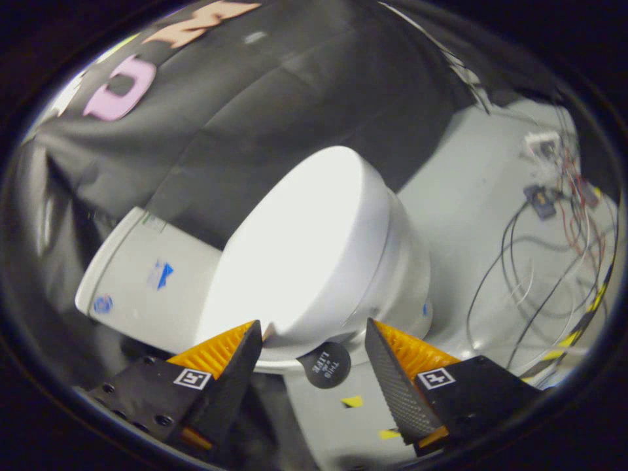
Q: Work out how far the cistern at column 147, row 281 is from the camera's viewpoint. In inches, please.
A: 13.6 in
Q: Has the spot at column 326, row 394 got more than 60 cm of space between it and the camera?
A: nope
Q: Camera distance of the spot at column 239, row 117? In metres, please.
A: 0.498 m
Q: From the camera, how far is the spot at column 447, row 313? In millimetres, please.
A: 335 mm
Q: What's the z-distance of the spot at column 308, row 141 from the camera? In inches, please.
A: 23.2 in
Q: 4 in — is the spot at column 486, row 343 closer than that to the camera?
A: nope
